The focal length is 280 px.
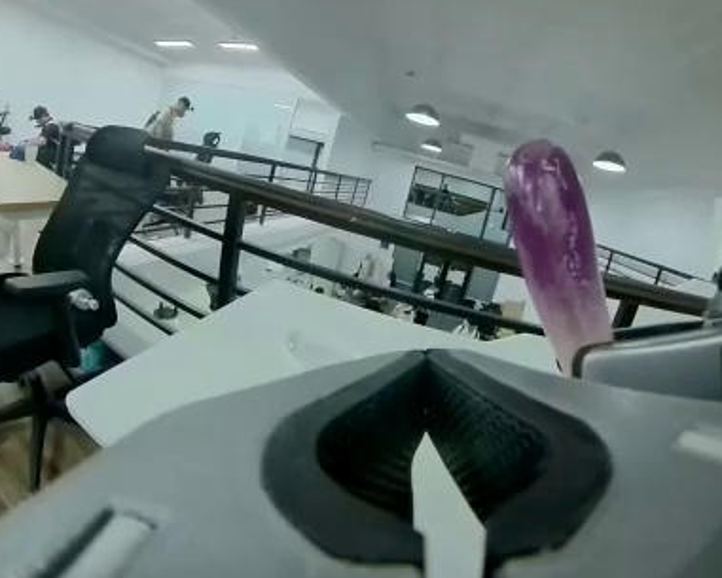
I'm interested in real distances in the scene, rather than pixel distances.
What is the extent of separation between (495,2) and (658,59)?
88.97 inches

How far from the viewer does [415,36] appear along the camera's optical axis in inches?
118.65

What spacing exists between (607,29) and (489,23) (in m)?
1.510

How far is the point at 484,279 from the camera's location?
813.5 centimetres

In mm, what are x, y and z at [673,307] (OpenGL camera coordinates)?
(1085, -149, -671)

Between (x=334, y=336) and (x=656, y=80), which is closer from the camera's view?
(x=334, y=336)

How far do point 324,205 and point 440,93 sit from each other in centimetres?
512.9

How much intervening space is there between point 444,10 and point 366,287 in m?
3.748

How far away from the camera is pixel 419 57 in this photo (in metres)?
3.495

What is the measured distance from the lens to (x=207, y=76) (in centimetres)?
502.1

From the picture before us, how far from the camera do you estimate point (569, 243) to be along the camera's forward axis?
118 millimetres

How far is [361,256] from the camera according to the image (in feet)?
28.747

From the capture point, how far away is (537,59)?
2631 mm

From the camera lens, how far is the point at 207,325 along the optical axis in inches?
23.51

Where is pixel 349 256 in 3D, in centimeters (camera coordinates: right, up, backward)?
(-35.8, 96.2, -877.4)

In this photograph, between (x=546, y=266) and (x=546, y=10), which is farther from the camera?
(x=546, y=10)

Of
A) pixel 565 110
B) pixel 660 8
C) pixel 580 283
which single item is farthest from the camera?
pixel 565 110

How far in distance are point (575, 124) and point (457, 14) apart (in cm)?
325.9

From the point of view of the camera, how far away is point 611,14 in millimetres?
1363

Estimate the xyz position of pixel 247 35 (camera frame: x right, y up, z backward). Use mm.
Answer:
(-1297, 2399, -2135)

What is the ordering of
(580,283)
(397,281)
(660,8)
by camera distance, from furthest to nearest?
(397,281), (660,8), (580,283)

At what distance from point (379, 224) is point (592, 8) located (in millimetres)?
3644

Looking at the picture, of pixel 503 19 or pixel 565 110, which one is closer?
pixel 503 19
